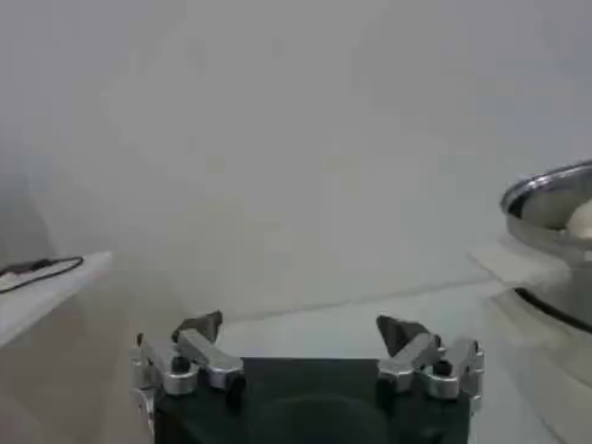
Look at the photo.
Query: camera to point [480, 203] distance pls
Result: 25.9 inches
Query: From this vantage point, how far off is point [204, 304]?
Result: 30.5 inches
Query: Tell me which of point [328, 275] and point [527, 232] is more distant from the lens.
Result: point [328, 275]
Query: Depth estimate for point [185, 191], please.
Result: 28.1 inches
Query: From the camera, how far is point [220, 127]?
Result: 26.5 inches
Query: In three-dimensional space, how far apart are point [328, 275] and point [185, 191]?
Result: 11.9 inches
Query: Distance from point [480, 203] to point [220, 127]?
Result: 17.7 inches
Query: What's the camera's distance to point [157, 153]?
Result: 27.6 inches
